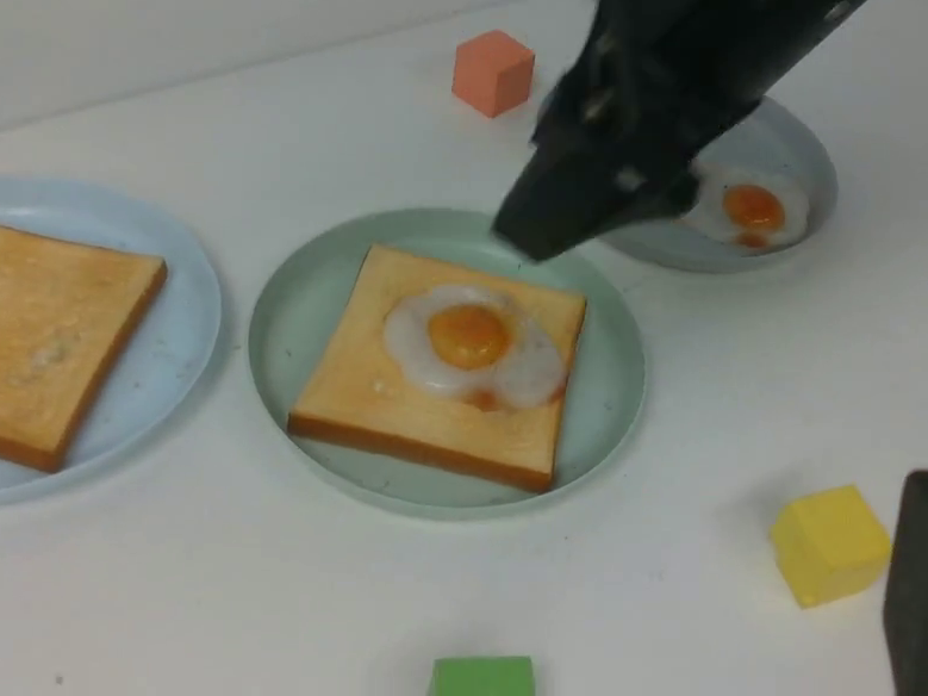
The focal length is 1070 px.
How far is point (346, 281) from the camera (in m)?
0.543
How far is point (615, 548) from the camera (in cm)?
46.5
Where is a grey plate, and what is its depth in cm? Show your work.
Pixel: (305, 294)
Edge pixels: (263, 289), (622, 442)
Span in the image = √((622 - 263)² + (442 - 289)²) = 390 px
Real span ≈ 18.5 cm
Depth = focal length × real span / span in the image = 1070 × 18.5 / 390 = 50.8 cm
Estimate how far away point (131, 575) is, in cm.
42.0
